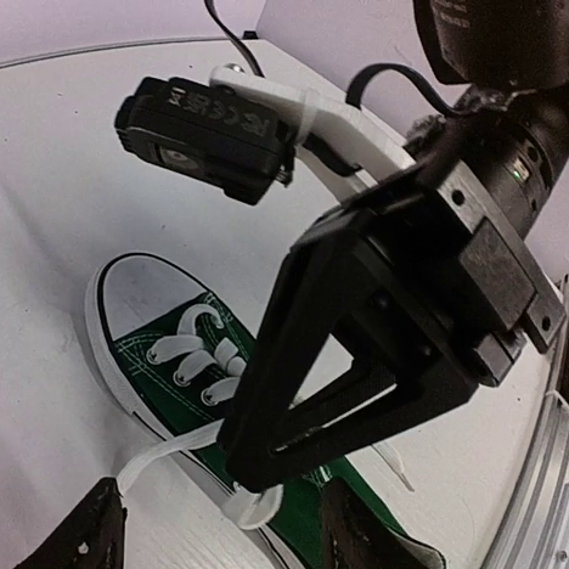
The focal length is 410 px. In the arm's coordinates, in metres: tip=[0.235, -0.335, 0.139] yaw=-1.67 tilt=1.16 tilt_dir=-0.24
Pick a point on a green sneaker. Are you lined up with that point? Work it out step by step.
Green sneaker: pixel (170, 345)
Going straight down, the gripper lands at: (148, 534)
Offset right in the picture ≈ -0.004 m
Offset up in the picture ≈ 0.091 m
Picture right, in the arm's axes = (cos(yaw), sin(yaw)) = (cos(-1.67), sin(-1.67)) = (-0.099, -0.995)
Picture up, in the arm's axes = (-sin(yaw), cos(yaw)) = (0.995, -0.099)
Move = offset right · picture right + offset up · picture up = -0.004 · (-0.099, -0.995) + 0.091 · (0.995, -0.099) = (0.091, -0.005) m
Target = tip + move = (0.235, -0.335) + (0.091, -0.005) = (0.326, -0.340) m
Distance to move = √(0.091² + (-0.005)²) = 0.091 m
Lined up (within 0.02 m)? 0.091 ≥ 0.02, so no
